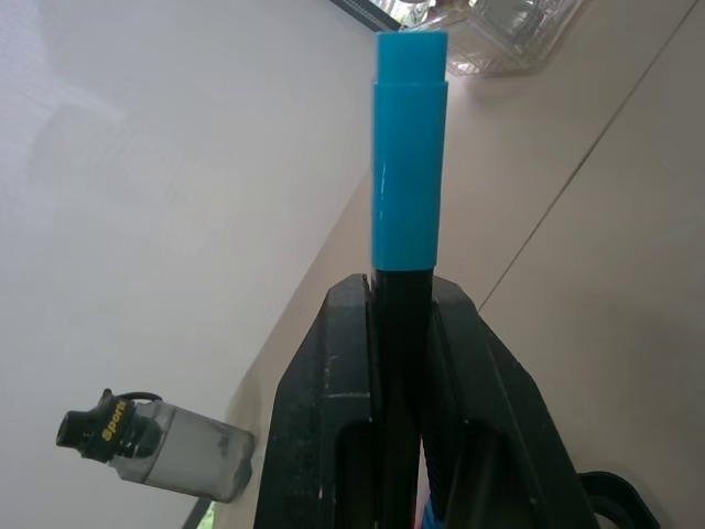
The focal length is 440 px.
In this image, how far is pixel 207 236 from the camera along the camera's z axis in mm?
692

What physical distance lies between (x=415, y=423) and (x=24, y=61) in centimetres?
76.0

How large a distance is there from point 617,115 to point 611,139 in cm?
1.8

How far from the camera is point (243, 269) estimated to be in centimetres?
71.1

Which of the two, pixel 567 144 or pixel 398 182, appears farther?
pixel 567 144

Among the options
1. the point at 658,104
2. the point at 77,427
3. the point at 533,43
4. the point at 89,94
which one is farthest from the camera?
the point at 89,94

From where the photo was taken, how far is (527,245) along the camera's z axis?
0.848ft

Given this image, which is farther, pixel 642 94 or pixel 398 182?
pixel 642 94

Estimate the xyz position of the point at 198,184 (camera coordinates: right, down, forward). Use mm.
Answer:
(-239, -124, 673)

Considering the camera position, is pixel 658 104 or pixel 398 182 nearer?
pixel 398 182

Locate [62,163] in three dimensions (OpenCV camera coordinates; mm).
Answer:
(-426, -148, 629)

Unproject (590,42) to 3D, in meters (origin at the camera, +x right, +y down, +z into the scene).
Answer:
(0.163, -0.153, 0.296)

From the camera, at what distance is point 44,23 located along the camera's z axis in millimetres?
590

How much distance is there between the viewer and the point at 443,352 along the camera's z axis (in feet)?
0.223

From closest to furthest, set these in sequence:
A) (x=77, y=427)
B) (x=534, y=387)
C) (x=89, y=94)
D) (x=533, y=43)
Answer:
(x=534, y=387) < (x=533, y=43) < (x=77, y=427) < (x=89, y=94)

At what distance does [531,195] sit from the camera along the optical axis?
0.908 ft

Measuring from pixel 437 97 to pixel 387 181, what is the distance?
0.015 m

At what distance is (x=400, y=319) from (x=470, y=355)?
13 mm

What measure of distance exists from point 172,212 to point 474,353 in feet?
2.242

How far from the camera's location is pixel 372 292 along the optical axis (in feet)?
0.240

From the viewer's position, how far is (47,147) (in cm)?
62.1

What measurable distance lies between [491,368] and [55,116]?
2.443 feet

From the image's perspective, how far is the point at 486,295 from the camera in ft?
0.884
